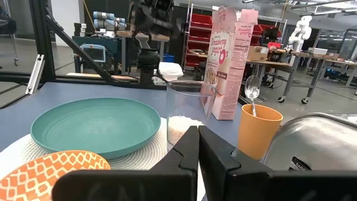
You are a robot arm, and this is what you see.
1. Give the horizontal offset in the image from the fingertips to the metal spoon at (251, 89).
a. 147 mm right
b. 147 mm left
a
